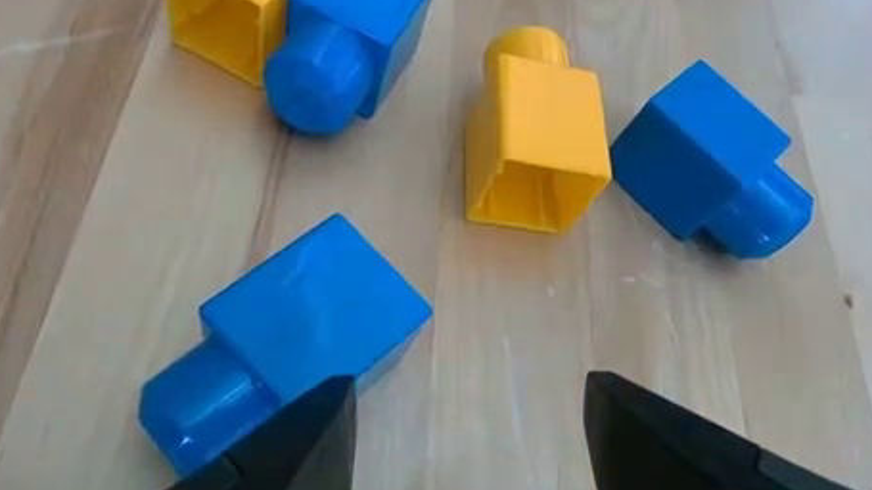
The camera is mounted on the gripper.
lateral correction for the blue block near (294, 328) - 1.3 in left
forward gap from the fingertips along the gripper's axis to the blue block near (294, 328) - 0.8 in
